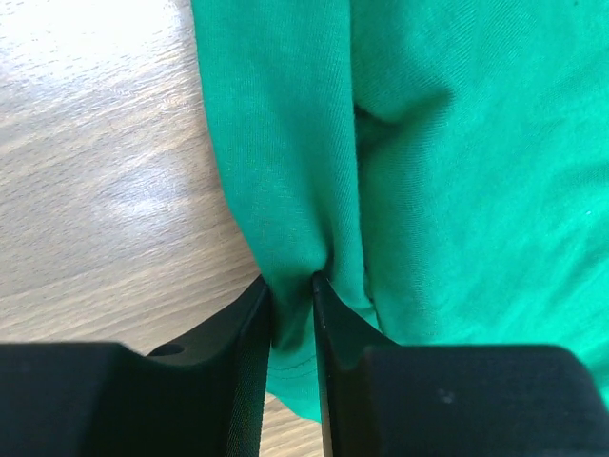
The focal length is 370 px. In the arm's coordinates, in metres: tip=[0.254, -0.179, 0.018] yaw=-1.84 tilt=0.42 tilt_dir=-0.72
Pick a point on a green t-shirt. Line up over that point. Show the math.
Green t-shirt: pixel (411, 149)
Where the gripper would land: (291, 279)
Gap right in the image ≈ 0.036 m
Gap up in the image ≈ 0.055 m
Image right, in the arm's axes = (cos(yaw), sin(yaw)) = (cos(-1.84), sin(-1.84)) = (-0.266, -0.964)
Image up, in the arm's axes = (-sin(yaw), cos(yaw)) = (0.964, -0.266)
Move = gap right × image right + gap up × image up = 0.036 × (-0.266, -0.964) + 0.055 × (0.964, -0.266) = (0.043, -0.049) m
Target = tip + move = (0.254, -0.179) + (0.043, -0.049) = (0.297, -0.228) m
Distance to move = √(0.043² + (-0.049)²) = 0.065 m
Lined up before the move (within 0.02 m)? 0.065 ≥ 0.02, so no
